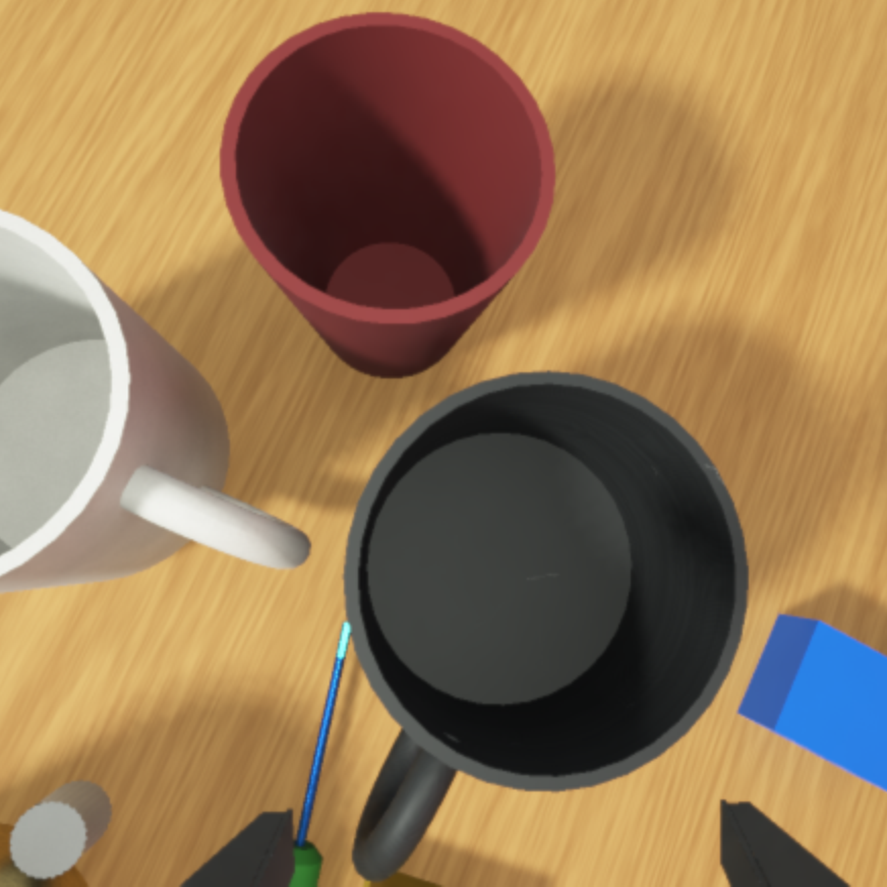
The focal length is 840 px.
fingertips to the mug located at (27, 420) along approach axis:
14.5 centimeters.
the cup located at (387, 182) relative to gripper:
3.3 centimeters to the left, 11.1 centimeters up, 13.7 centimeters forward.
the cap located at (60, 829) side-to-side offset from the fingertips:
11.6 centimeters to the left.
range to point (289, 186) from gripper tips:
15.7 centimeters.
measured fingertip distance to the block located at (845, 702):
17.2 centimeters.
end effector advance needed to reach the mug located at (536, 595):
15.1 centimeters.
